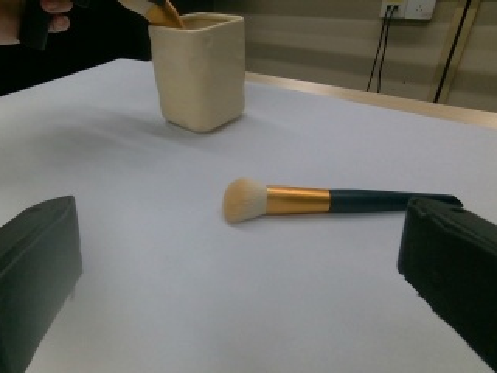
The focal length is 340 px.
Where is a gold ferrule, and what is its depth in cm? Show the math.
Position in the image: (291, 199)
Endpoints: (267, 199), (330, 199)
Span in the image = 330 - 267 = 63 px
Real span ~ 4.5 cm
Distance from the camera = focal length * real span / span in the image = 340 * 4.5 / 63 = 24.3 cm
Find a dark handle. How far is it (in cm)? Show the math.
Position in the image: (34, 22)
Endpoints: (20, 22), (48, 26)
Span in the image = sqrt((48 - 20)**2 + (26 - 22)**2) = 28 px
Real span ~ 2.7 cm
Distance from the camera = focal length * real span / span in the image = 340 * 2.7 / 28 = 32.8 cm
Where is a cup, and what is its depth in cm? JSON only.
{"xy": [199, 52], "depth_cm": 31.9}
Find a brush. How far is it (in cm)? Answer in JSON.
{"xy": [253, 199], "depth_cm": 24.3}
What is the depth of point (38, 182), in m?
0.316
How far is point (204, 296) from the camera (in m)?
0.201
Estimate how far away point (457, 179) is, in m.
0.276
